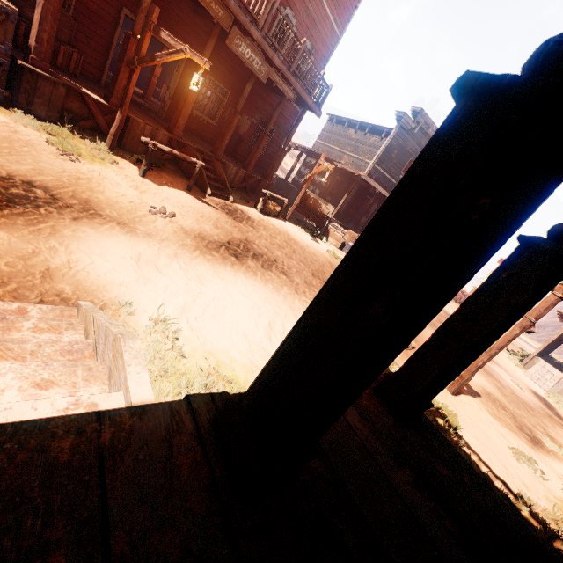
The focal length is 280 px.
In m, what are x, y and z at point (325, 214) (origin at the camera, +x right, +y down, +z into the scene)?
(2.09, -3.23, 13.50)

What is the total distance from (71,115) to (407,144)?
18.1 meters

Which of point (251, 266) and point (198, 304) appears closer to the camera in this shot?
point (198, 304)

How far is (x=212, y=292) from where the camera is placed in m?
4.30

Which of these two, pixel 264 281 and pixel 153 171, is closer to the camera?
pixel 264 281

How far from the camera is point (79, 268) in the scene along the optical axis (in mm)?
3213

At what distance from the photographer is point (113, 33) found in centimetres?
866

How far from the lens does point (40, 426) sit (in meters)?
0.98

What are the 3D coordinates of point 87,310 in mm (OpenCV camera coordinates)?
(-1550, 236, 2250)

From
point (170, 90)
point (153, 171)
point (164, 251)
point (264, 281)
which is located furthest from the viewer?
point (170, 90)

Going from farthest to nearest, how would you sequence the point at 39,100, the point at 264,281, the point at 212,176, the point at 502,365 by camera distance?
the point at 502,365 > the point at 212,176 > the point at 39,100 > the point at 264,281

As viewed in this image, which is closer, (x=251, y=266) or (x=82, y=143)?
(x=251, y=266)

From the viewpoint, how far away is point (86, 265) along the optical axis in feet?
10.9

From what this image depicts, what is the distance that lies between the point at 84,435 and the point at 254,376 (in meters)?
2.38

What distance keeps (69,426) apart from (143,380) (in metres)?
0.42

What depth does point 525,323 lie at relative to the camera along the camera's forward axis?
566cm

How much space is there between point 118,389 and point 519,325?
7.13 metres

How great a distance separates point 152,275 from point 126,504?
3.29 meters

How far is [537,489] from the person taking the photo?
4855mm

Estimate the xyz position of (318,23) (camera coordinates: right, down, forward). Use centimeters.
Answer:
(183, -1260, 1374)

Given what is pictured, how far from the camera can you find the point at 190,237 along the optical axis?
5.69m

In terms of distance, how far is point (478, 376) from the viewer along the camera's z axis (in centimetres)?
913

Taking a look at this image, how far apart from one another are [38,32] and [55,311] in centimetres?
698
